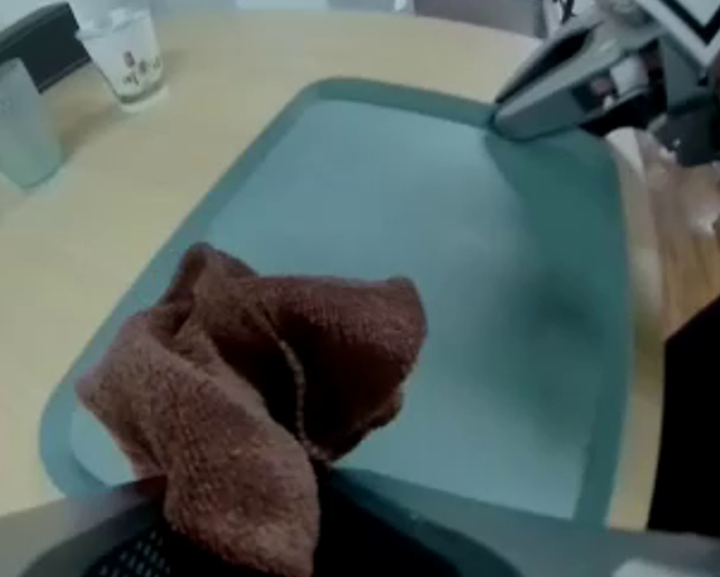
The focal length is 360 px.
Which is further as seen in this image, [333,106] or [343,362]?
[333,106]

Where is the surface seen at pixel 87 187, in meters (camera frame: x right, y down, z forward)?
(-0.216, -0.086, 0.231)

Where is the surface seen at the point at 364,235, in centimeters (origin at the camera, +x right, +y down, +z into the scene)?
(0.3, -3.0, 20.9)

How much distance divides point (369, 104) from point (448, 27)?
0.739 feet

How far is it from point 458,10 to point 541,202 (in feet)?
10.520

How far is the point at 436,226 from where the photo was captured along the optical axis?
0.708 feet

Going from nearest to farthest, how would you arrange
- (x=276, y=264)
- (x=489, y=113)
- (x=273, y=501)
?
(x=273, y=501) < (x=276, y=264) < (x=489, y=113)

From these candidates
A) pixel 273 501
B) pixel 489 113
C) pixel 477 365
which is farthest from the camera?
pixel 489 113

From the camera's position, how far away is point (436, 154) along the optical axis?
0.829 ft

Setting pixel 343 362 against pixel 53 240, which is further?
pixel 53 240

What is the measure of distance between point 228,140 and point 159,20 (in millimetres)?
473

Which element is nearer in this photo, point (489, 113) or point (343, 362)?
point (343, 362)

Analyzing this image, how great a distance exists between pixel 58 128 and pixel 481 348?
0.453m

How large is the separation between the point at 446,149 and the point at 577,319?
144mm

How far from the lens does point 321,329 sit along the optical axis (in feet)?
0.274

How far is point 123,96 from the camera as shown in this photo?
10.98 inches

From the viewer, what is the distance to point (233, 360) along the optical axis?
0.264 ft

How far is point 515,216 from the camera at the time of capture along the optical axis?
0.224 metres

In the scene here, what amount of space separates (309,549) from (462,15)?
3324 millimetres

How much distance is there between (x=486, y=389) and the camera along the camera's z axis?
0.164 metres

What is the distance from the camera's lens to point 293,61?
1.120 feet

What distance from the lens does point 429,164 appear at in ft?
0.808

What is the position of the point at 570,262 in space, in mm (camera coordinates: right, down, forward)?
(123, -15, 207)
